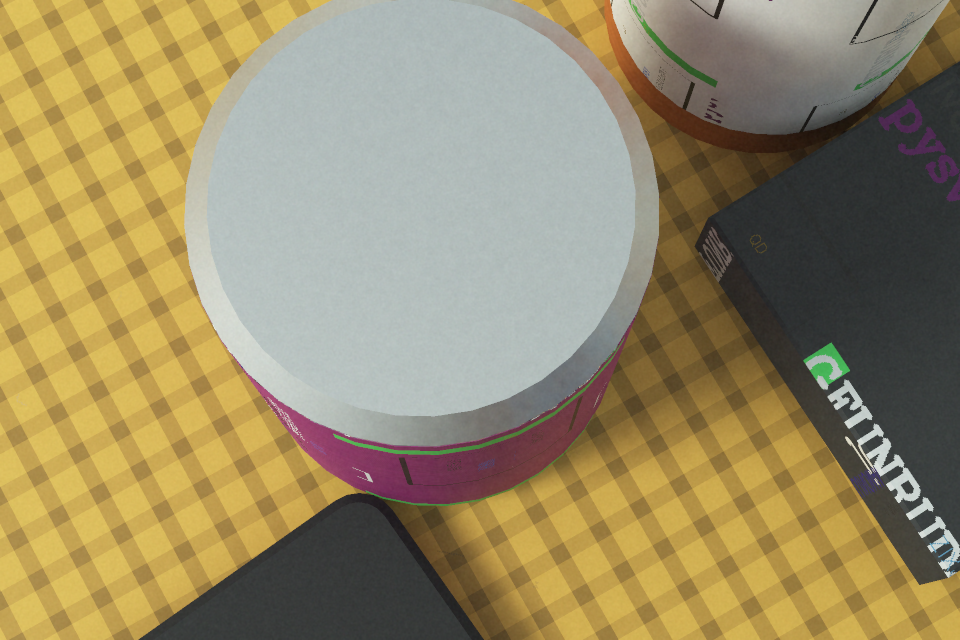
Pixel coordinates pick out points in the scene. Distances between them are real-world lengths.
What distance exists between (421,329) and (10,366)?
0.463ft

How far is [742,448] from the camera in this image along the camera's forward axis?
421 mm

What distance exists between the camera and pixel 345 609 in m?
0.40

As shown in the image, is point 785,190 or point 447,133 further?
point 785,190

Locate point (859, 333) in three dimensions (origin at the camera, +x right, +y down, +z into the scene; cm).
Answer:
(7.3, 0.3, 39.7)

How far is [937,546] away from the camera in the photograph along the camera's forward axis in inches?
15.34

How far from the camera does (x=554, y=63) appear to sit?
1.053 feet

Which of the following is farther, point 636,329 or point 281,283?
point 636,329

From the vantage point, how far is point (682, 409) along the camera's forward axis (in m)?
0.42

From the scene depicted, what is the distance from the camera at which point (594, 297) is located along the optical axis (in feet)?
1.03

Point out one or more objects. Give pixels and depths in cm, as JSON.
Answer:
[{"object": "can", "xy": [424, 239], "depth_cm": 31.6}]

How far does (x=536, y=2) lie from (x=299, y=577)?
0.13 meters

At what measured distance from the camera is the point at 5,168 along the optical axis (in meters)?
0.43

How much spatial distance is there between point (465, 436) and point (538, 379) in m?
0.01

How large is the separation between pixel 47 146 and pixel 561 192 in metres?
0.15

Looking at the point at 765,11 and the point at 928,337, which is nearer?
the point at 765,11

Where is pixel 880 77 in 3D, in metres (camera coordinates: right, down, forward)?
(0.077, -0.047, 0.396)

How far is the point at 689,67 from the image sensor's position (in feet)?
1.29
